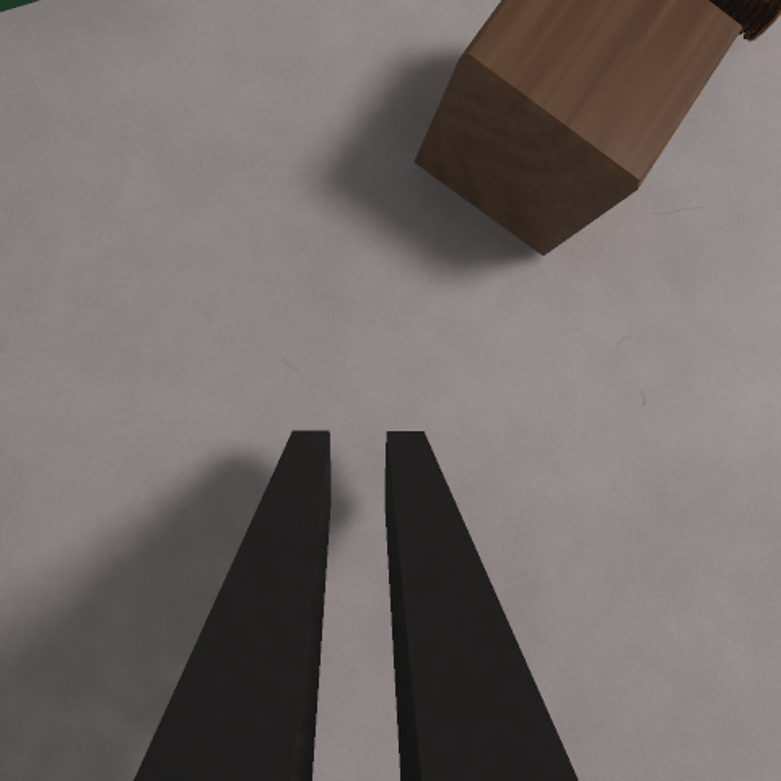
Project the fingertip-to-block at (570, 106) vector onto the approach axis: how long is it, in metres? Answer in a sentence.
It's 0.014 meters.
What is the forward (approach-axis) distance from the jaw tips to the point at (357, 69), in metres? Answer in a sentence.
The point at (357, 69) is 0.052 meters ahead.
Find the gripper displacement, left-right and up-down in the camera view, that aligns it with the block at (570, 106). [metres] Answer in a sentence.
Slide 0.030 meters right and 0.051 meters up.
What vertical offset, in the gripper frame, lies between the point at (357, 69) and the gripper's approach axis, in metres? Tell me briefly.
Looks like 0.059 meters up.
